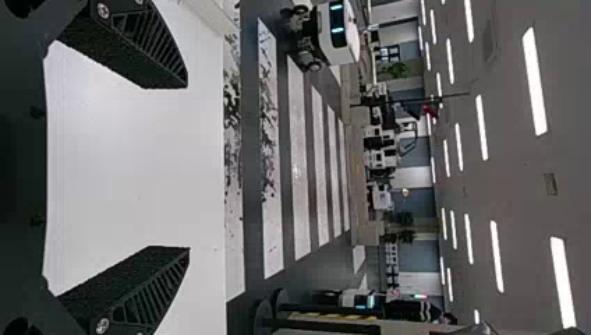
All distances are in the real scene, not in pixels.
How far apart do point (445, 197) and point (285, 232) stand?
953.4 cm

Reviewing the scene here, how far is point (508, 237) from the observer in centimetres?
480.4

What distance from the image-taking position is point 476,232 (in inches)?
267.54

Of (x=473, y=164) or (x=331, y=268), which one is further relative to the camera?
(x=473, y=164)

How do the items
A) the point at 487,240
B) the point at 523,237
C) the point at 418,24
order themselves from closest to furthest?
1. the point at 523,237
2. the point at 487,240
3. the point at 418,24

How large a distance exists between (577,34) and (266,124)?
2.92m

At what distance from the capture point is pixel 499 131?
4843 millimetres

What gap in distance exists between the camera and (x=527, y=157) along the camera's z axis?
385.5 cm

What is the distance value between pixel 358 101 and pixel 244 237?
5217mm

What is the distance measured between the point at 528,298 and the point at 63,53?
214.49 inches

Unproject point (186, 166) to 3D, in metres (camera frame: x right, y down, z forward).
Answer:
(-0.194, 0.001, 0.514)

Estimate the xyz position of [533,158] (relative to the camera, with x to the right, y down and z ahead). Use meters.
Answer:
(2.878, -0.097, 3.708)

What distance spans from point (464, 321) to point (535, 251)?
20.219 ft

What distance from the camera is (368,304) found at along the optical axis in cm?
365.8

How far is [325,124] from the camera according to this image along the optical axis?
4.87 metres

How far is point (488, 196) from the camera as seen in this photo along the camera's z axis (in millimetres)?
5654

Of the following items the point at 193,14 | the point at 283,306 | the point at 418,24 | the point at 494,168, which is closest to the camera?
the point at 193,14

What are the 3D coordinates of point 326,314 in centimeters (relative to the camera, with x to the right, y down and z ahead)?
(24.9, 138.7, 281.7)

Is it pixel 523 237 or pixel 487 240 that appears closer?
pixel 523 237

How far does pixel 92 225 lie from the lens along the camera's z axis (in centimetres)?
35.2

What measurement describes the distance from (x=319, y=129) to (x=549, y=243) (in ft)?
10.26

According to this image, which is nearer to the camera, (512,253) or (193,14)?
(193,14)

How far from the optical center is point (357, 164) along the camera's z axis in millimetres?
7354
